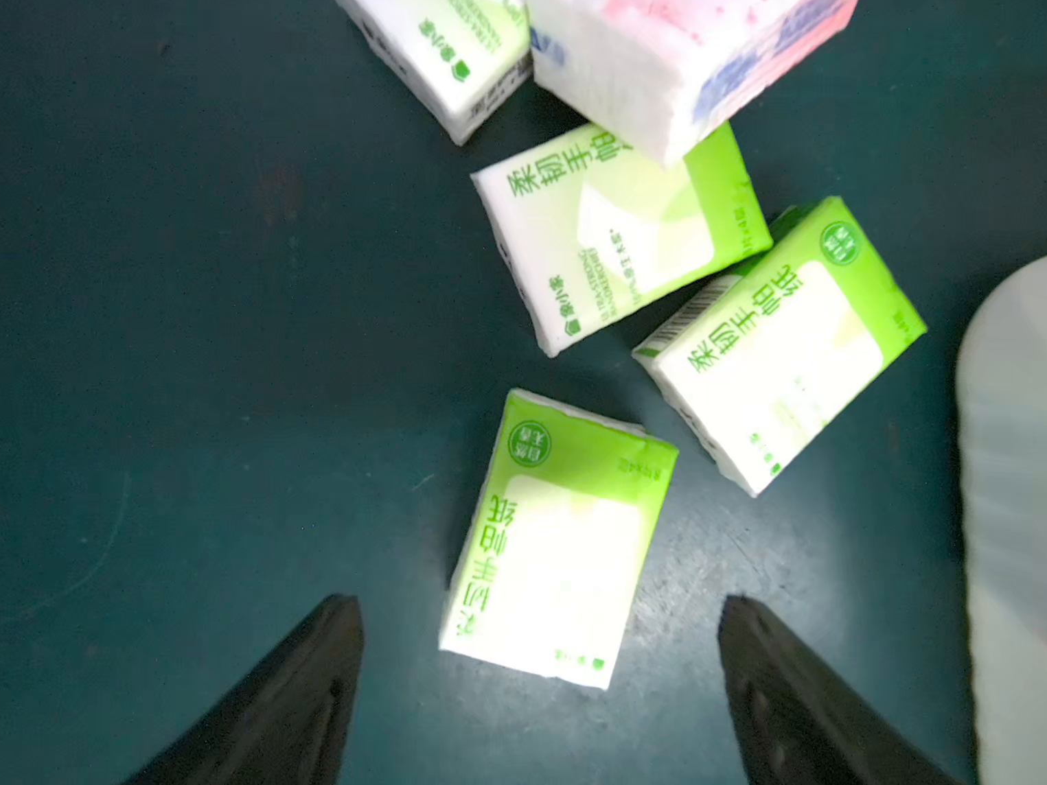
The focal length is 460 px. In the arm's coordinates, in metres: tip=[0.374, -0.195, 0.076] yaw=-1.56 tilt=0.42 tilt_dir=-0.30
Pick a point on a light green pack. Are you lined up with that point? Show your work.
Light green pack: at (579, 475)
Spot straight below the gripper: (526, 545)
Gap right in the image ≈ 0.015 m
Gap up in the image ≈ 0.019 m
Image right, in the arm's axes = (cos(yaw), sin(yaw)) = (cos(-1.56), sin(-1.56)) = (0.011, -1.000)
Image up, in the arm's axes = (-sin(yaw), cos(yaw)) = (1.000, 0.011)
Move = gap right × image right + gap up × image up = 0.015 × (0.011, -1.000) + 0.019 × (1.000, 0.011) = (0.019, -0.015) m
New position = tip + move = (0.374, -0.195) + (0.019, -0.015) = (0.393, -0.210) m
Length of the move = √(0.019² + (-0.015)²) = 0.024 m
Lined up (within 0.02 m)? 0.024 ≥ 0.02, so no
